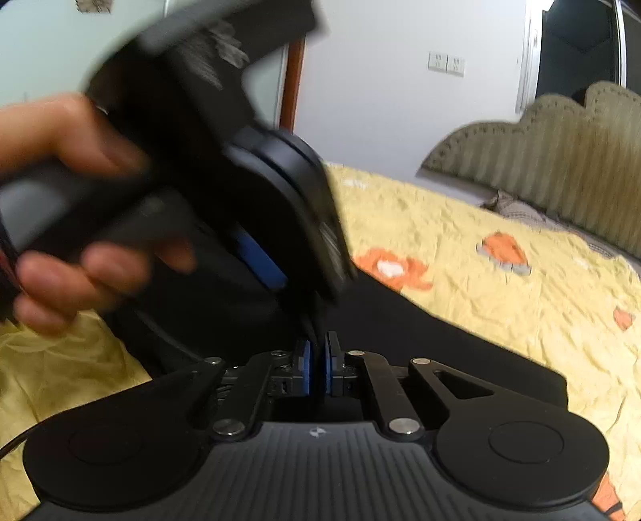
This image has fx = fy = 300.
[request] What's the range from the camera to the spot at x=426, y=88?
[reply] About 116.4 cm.
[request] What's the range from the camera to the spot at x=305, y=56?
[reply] About 134.8 cm.
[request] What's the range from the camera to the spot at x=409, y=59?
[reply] About 114.0 cm.
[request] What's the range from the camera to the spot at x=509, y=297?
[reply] About 30.7 cm.
